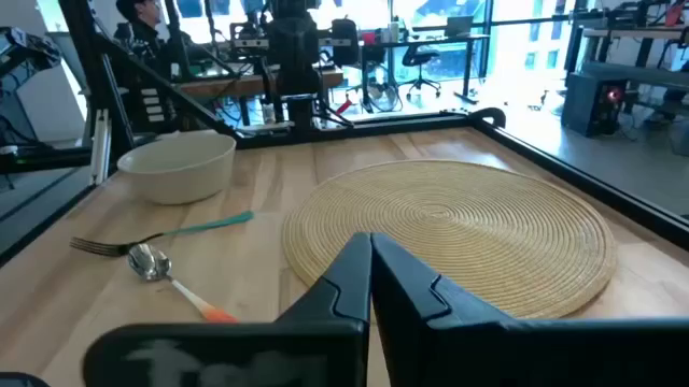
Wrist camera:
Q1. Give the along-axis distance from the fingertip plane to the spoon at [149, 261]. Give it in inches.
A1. Around 8.6in.

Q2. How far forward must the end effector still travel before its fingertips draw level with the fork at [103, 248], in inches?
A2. Around 10.6in.

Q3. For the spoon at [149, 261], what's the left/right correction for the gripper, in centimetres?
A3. Left: 21.6cm.

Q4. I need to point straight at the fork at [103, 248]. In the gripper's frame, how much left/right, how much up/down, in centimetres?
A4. Left: 30.1cm, down: 15.5cm.

